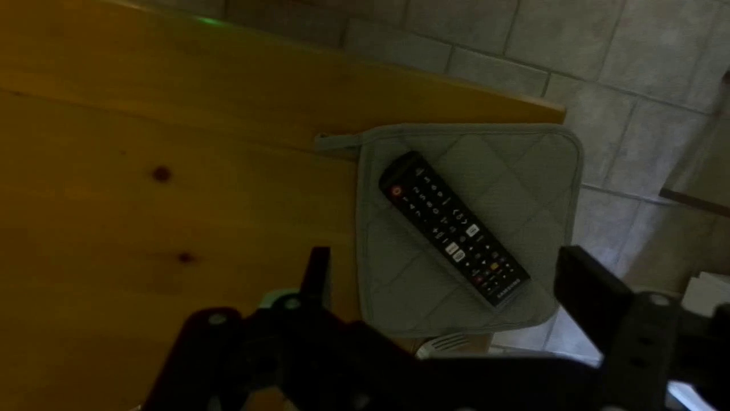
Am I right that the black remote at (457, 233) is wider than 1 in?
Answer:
Yes
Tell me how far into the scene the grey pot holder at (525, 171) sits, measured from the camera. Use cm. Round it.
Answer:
It's 39 cm away.
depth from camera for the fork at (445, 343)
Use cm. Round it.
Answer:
The fork at (445, 343) sits about 43 cm away.
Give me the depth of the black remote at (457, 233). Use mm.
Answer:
371 mm from the camera.
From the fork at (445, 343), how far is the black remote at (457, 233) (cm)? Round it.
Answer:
Close to 13 cm.
